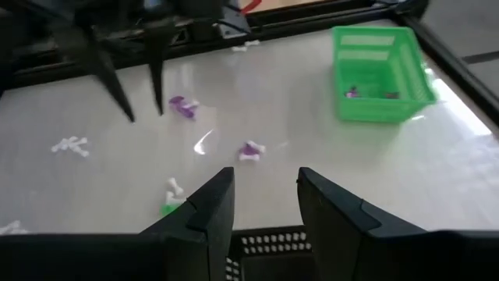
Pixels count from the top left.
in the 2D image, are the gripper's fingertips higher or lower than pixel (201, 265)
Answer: Higher
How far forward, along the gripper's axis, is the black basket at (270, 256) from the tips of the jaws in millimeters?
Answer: 104mm
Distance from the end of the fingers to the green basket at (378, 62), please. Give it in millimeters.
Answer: 386mm
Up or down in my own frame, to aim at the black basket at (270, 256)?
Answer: Down
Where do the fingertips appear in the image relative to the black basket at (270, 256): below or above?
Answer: Above
